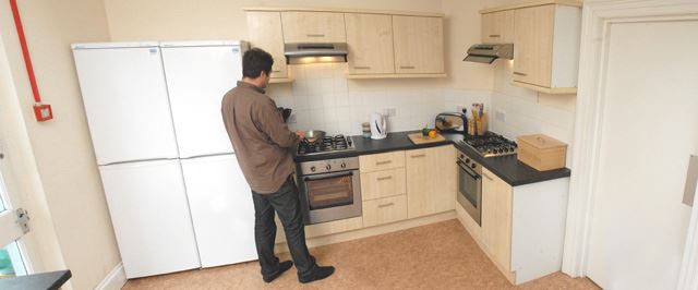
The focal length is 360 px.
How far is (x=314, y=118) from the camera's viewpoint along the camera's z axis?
3422 mm

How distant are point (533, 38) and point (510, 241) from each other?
1356mm

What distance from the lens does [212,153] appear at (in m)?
2.68

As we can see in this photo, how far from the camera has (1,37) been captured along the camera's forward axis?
192cm

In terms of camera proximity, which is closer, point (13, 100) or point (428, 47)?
point (13, 100)

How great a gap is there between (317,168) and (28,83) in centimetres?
190

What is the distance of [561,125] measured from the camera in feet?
8.22

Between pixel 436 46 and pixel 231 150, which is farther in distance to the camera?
pixel 436 46

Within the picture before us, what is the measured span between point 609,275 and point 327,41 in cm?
261

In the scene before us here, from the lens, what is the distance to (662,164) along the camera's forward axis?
191 cm

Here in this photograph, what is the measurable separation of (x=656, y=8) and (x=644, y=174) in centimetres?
89

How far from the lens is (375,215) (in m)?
3.19

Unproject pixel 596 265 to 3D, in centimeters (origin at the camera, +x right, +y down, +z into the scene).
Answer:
(168, 82, 246)

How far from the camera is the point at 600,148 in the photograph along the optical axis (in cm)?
229

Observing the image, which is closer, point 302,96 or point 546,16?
point 546,16

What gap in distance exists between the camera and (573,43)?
2252 mm

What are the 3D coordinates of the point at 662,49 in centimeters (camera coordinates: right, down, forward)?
(161, -49, 185)

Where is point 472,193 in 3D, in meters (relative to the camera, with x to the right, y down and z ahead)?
(1.02, 0.40, 2.98)

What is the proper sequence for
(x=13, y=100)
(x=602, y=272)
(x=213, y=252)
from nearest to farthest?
(x=13, y=100), (x=602, y=272), (x=213, y=252)

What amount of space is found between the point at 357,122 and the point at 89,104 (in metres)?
2.14

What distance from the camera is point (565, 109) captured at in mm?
2447

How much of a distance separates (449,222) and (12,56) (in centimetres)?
340

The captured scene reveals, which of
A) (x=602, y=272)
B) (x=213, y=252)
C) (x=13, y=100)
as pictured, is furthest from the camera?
(x=213, y=252)
